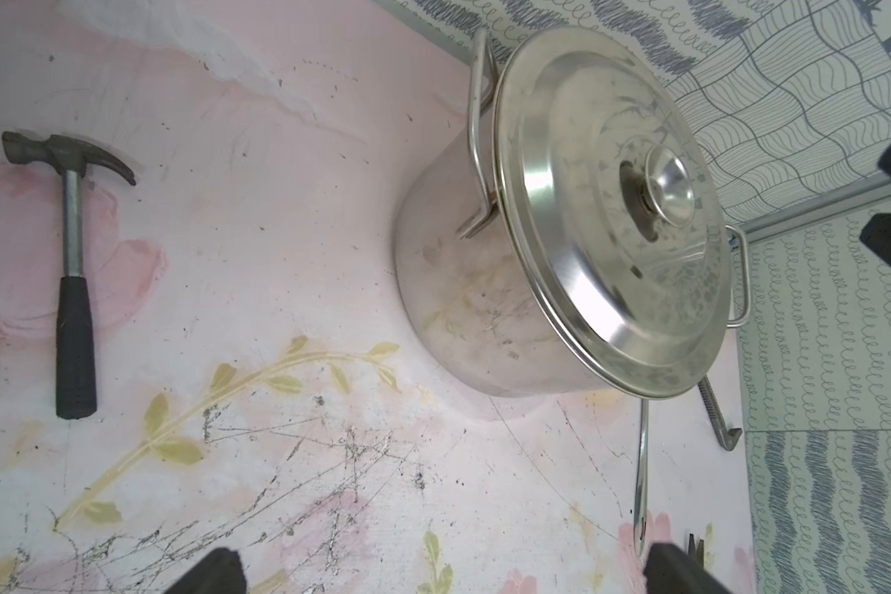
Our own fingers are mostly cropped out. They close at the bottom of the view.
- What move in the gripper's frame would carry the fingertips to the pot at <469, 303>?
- Right 1.9cm, down 3.6cm and forward 22.5cm.
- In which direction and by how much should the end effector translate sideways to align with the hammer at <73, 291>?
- Left 22.8cm.
